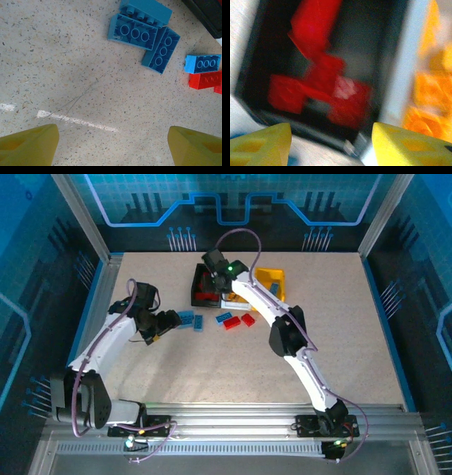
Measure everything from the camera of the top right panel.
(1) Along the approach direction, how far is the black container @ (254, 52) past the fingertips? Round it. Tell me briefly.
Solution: Around 0.06 meters forward.
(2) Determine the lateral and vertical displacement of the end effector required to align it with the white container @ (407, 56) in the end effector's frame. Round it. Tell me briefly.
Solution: Just 0.05 meters to the right and 0.04 meters up.
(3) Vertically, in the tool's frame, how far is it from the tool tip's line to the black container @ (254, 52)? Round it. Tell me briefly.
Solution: The black container @ (254, 52) is 0.03 meters up.
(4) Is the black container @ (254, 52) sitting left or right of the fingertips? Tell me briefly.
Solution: Easy: left.
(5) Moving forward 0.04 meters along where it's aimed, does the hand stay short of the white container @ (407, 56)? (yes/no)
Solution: No
